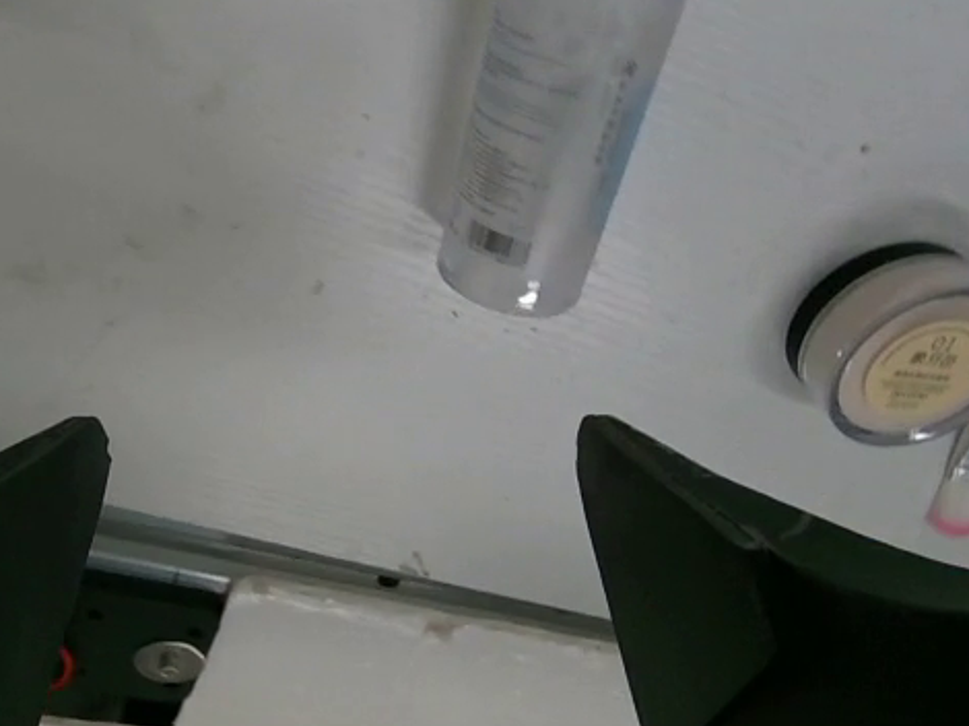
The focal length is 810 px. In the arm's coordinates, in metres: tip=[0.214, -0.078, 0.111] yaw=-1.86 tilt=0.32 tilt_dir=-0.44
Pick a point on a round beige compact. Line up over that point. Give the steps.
Round beige compact: at (904, 339)
Where the gripper would land: (328, 210)
Gap right in the image ≈ 0.170 m
Gap up in the image ≈ -0.036 m
Image right, in the arm's axes = (cos(yaw), sin(yaw)) = (cos(-1.86), sin(-1.86)) = (-0.285, -0.958)
Image up, in the arm's axes = (-sin(yaw), cos(yaw)) = (0.958, -0.285)
Move = gap right × image right + gap up × image up = 0.170 × (-0.285, -0.958) + (-0.036) × (0.958, -0.285) = (-0.083, -0.153) m
Goal = tip + move = (0.214, -0.078) + (-0.083, -0.153) = (0.131, -0.231) m
Distance to move = √((-0.083)² + (-0.153)²) = 0.174 m
Lined up to begin with (within 0.02 m)? 0.174 ≥ 0.02, so no
